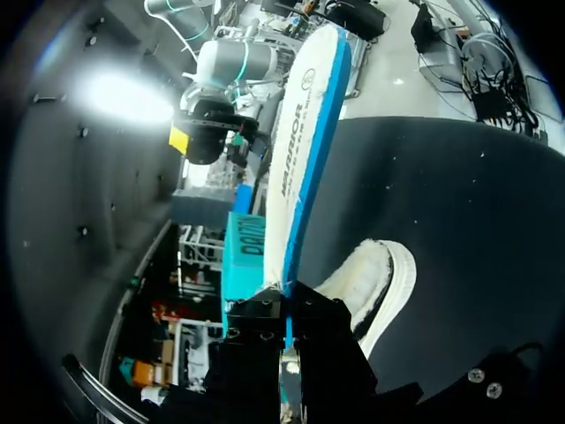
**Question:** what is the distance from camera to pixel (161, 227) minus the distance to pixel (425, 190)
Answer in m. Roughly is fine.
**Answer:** Behind pixel (425, 190), at a greater camera distance, sits pixel (161, 227), by 4.1 metres.

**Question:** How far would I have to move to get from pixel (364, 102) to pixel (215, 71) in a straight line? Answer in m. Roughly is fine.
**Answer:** The distance from pixel (364, 102) to pixel (215, 71) is 1.6 metres.

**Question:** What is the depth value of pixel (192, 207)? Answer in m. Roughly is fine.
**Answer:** The image puts pixel (192, 207) at a depth of 1.8 metres.

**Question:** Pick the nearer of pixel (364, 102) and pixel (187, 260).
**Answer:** Between pixel (187, 260) and pixel (364, 102), the nearer to the camera turns out to be pixel (364, 102).

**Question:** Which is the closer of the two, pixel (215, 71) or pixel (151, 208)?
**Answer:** Between pixel (151, 208) and pixel (215, 71), the nearer to the camera turns out to be pixel (215, 71).

